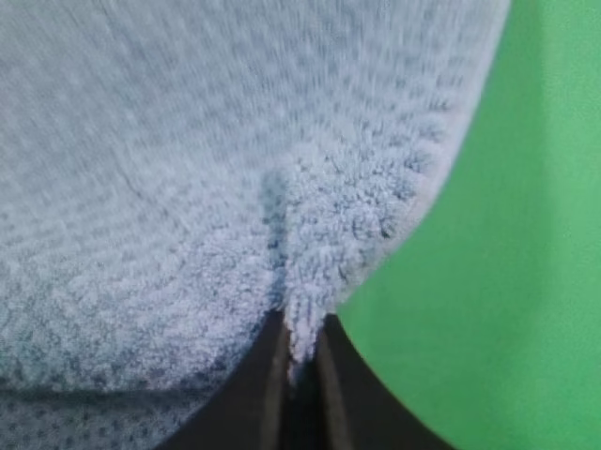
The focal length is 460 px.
1. distance camera the surface at (123,404)
[cm]
Approximately 12.7 cm
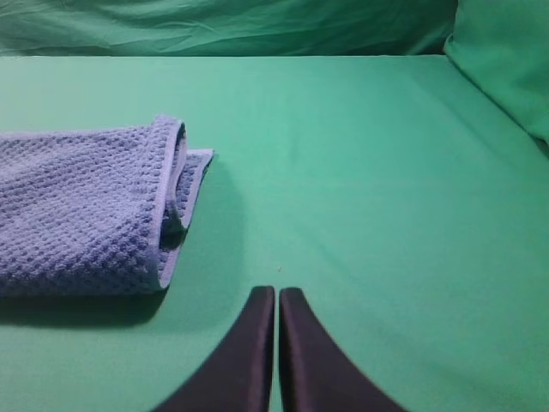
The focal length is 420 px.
2. distance camera the surface at (248,234)
[cm]
Approximately 33.7 cm
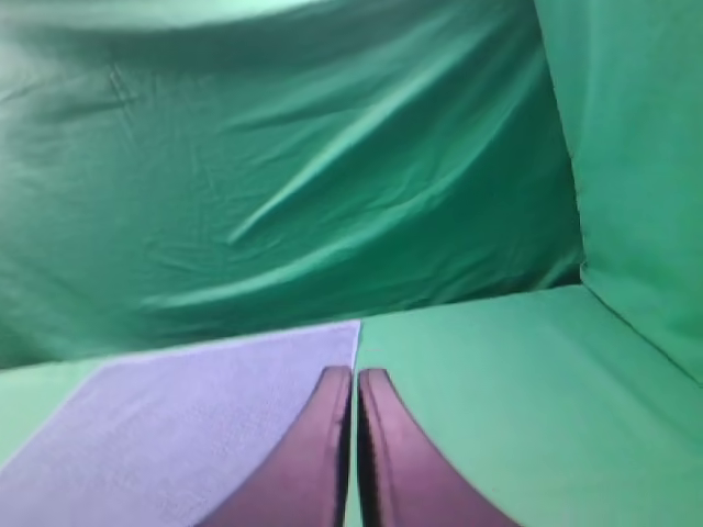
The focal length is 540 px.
3. distance camera the surface at (214,109)
[cm]
Approximately 74.1 cm
